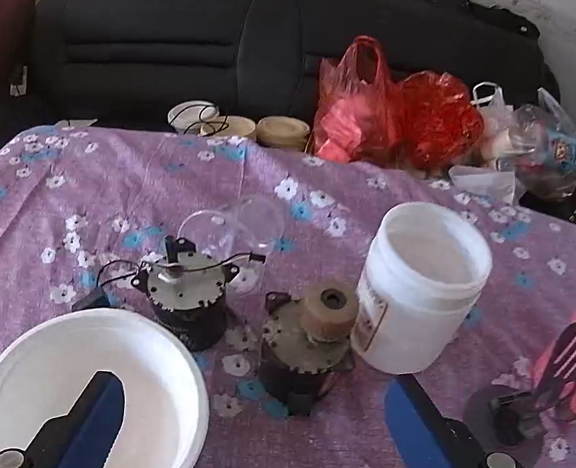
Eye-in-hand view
What depth would a depth sensor at the camera report for the spot at (155, 25)?
1.165 m
What depth would a depth sensor at the camera report for the spot at (87, 418)?
0.081 m
What depth would a depth sensor at the camera report for the spot at (512, 146)?
0.932 m
What depth would a depth sensor at the camera report for the spot at (305, 7)?
1.126 m
What depth would a depth sensor at the camera report for the spot at (198, 75)?
1.198 m
What depth would a depth sensor at the camera report for the spot at (253, 29)?
1.141 m
